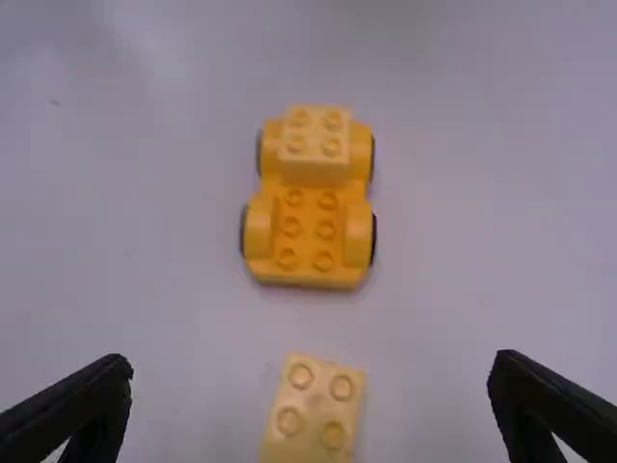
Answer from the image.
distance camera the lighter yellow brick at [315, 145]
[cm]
17.8 cm

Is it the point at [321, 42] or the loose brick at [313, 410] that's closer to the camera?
the loose brick at [313, 410]

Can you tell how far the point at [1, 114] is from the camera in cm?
23.5 cm

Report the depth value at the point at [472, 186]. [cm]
21.3 cm

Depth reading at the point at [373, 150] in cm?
20.3 cm

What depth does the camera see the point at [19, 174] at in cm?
21.4 cm

